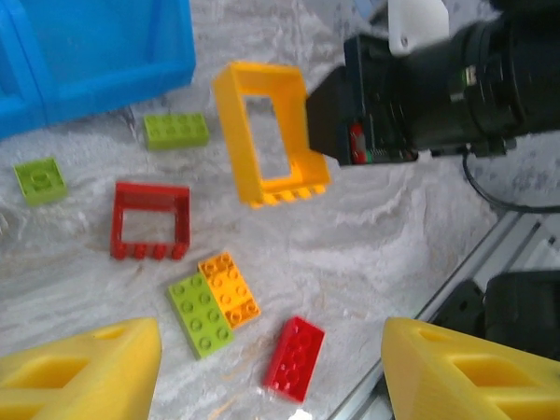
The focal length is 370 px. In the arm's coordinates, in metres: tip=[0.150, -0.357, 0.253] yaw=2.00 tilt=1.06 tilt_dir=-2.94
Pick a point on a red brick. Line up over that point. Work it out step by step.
Red brick: at (294, 356)
Spot straight below the gripper: (156, 399)
Gap right in the picture ≈ 0.108 m
Gap up in the picture ≈ 0.035 m
Picture right, in the arm's axes = (cos(yaw), sin(yaw)) = (cos(2.00), sin(2.00)) = (-0.416, 0.909)
Picture up, in the arm's axes = (-sin(yaw), cos(yaw)) = (-0.909, -0.416)
Move = gap right × picture right + gap up × picture up = 0.108 × (-0.416, 0.909) + 0.035 × (-0.909, -0.416) = (-0.077, 0.084) m
Target = tip + move = (0.150, -0.357) + (-0.077, 0.084) = (0.073, -0.273) m
Distance to move = √((-0.077)² + 0.084²) = 0.114 m
Lined up to begin with (within 0.02 m)? 0.114 ≥ 0.02, so no
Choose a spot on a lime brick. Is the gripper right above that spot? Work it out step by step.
Lime brick: at (202, 312)
Spot straight below the gripper: (156, 399)
Gap right in the picture ≈ 0.025 m
Gap up in the picture ≈ 0.064 m
Picture right, in the arm's axes = (cos(yaw), sin(yaw)) = (cos(2.00), sin(2.00)) = (-0.416, 0.909)
Picture up, in the arm's axes = (-sin(yaw), cos(yaw)) = (-0.909, -0.416)
Move = gap right × picture right + gap up × picture up = 0.025 × (-0.416, 0.909) + 0.064 × (-0.909, -0.416) = (-0.069, -0.004) m
Target = tip + move = (0.150, -0.357) + (-0.069, -0.004) = (0.081, -0.361) m
Distance to move = √((-0.069)² + (-0.004)²) = 0.069 m
Lined up (within 0.02 m)? 0.069 ≥ 0.02, so no
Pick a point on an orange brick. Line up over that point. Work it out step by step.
Orange brick: at (231, 287)
Spot straight below the gripper: (156, 399)
Gap right in the picture ≈ 0.049 m
Gap up in the picture ≈ 0.088 m
Picture right, in the arm's axes = (cos(yaw), sin(yaw)) = (cos(2.00), sin(2.00)) = (-0.416, 0.909)
Picture up, in the arm's axes = (-sin(yaw), cos(yaw)) = (-0.909, -0.416)
Move = gap right × picture right + gap up × picture up = 0.049 × (-0.416, 0.909) + 0.088 × (-0.909, -0.416) = (-0.100, 0.008) m
Target = tip + move = (0.150, -0.357) + (-0.100, 0.008) = (0.050, -0.349) m
Distance to move = √((-0.100)² + 0.008²) = 0.100 m
Lined up to begin with (within 0.02 m)? 0.100 ≥ 0.02, so no
